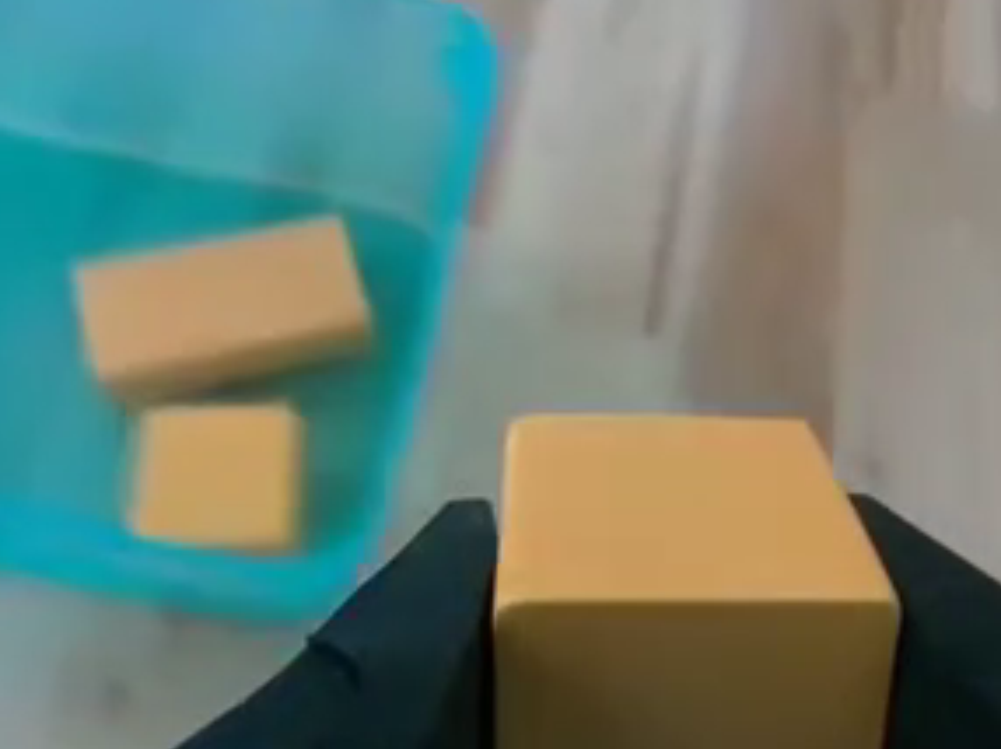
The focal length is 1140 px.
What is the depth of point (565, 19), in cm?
32.7
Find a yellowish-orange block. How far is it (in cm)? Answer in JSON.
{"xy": [698, 617], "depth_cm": 8.2}
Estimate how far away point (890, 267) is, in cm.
29.8
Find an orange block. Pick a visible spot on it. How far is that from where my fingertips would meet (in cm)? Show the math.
Where the fingertips would meet: at (665, 562), depth ≈ 11.0 cm
Orange block: at (239, 306), depth ≈ 25.5 cm
Forward = object depth - fingertip depth = 25.5 - 11.0 = 14.5 cm
Right of the fingertips ≈ -8.2 cm
Down from the fingertips ≈ -3.2 cm
Distance = √(forward² + right² + down²) = √(14.5² + (-8.2)² + (-3.2)²) = 17.0 cm
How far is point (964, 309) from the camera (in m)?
0.294
